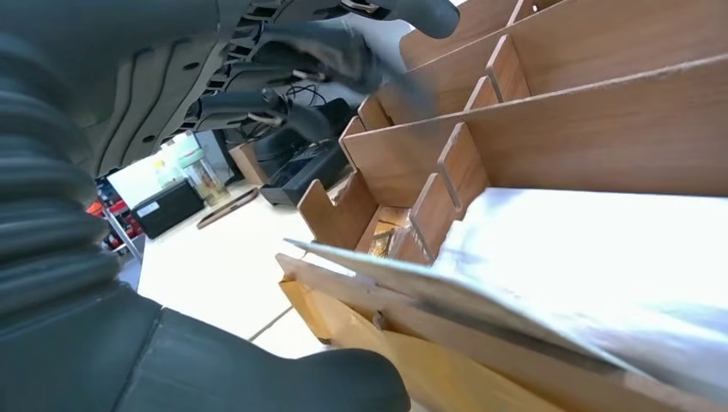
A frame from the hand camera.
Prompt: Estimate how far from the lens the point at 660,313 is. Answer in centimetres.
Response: 8.5 centimetres

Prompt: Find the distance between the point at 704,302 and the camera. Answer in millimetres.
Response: 82 millimetres

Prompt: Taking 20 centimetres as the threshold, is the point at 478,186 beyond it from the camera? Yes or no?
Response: No

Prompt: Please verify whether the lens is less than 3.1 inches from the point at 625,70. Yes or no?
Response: No

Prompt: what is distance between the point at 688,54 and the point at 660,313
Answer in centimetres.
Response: 9.5 centimetres

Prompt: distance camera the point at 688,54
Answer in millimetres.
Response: 124 millimetres

